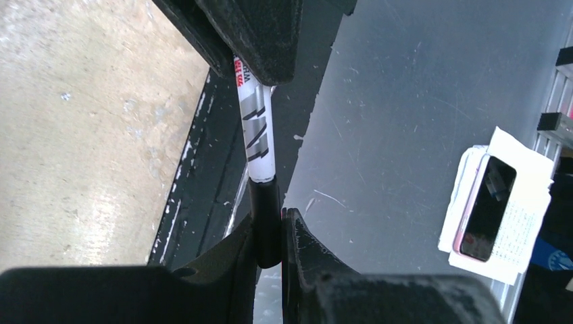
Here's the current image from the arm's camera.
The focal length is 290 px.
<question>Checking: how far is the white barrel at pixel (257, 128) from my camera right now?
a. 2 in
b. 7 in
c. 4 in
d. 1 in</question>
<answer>c</answer>
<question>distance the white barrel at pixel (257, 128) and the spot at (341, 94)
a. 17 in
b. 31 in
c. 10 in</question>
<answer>c</answer>
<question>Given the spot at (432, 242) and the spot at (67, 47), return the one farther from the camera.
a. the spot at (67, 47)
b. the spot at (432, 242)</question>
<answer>b</answer>
